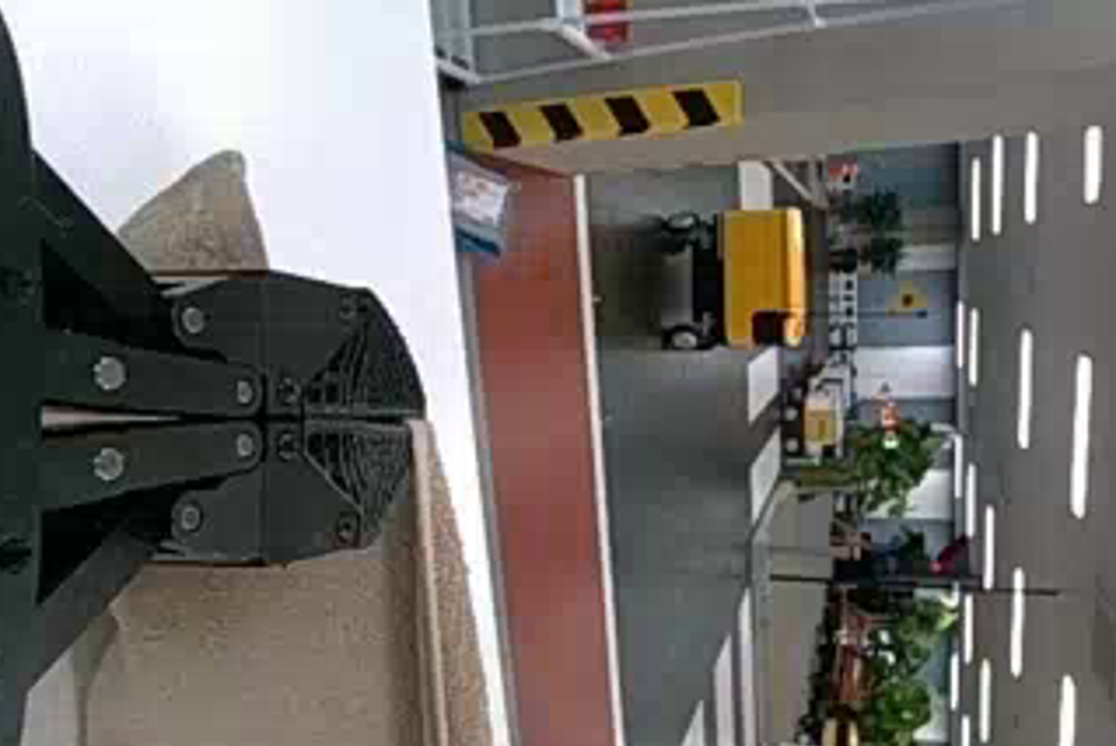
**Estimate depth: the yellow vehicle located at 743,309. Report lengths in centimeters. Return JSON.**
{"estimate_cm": 401.1}

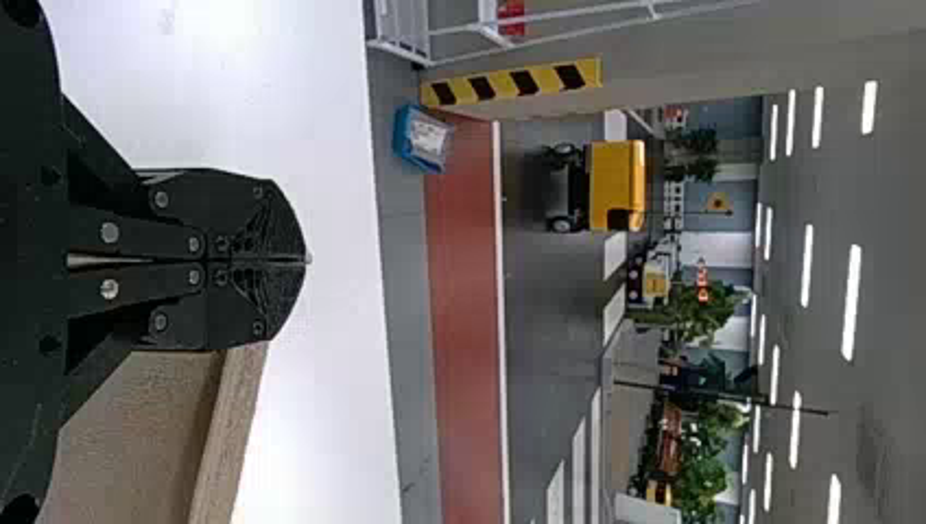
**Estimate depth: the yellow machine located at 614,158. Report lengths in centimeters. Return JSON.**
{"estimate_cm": 375.6}

